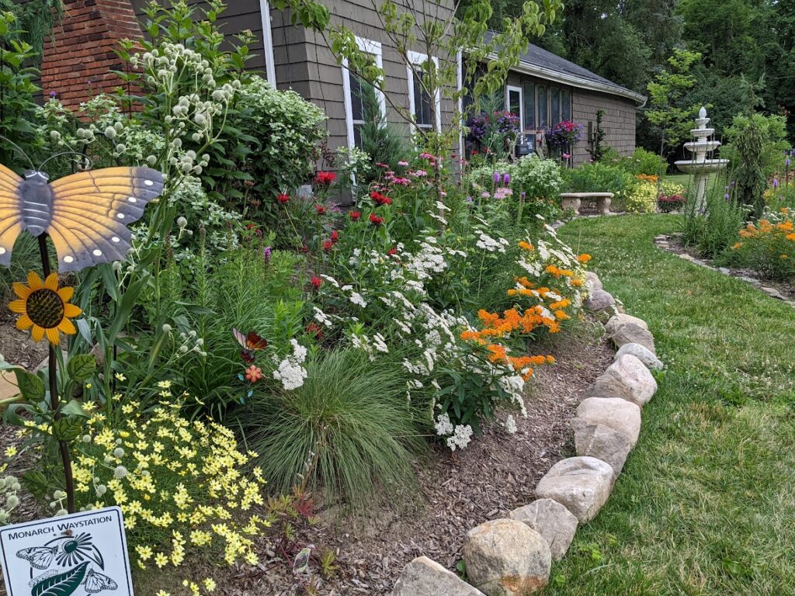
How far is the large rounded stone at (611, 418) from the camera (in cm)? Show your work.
Opposite edges: (579, 404), (640, 430)
Real size ≈ 34.6 cm
Size in pixels = √((640 − 579)² + (430 − 404)²) = 66 px
Focal length ≈ 610 px
Distance = focal length × real size / size in pixels = 610 × 34.6 / 66 = 319.8 cm
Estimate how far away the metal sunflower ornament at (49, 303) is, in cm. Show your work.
Opposite edges: (54, 272), (54, 345)
Real size ≈ 15.5 cm
Size in pixels = 345 − 272 = 73 px
Distance = focal length × real size / size in pixels = 610 × 15.5 / 73 = 129.5 cm
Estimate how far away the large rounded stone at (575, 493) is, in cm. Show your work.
Opposite edges: (550, 468), (607, 499)
Real size ≈ 27.7 cm
Size in pixels = √((607 − 550)² + (499 − 468)²) = 65 px
Distance = focal length × real size / size in pixels = 610 × 27.7 / 65 = 260.0 cm
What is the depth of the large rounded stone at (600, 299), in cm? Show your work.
Opposite edges: (586, 303), (615, 303)
Real size ≈ 24.1 cm
Size in pixels = 615 − 586 = 29 px
Distance = focal length × real size / size in pixels = 610 × 24.1 / 29 = 506.9 cm
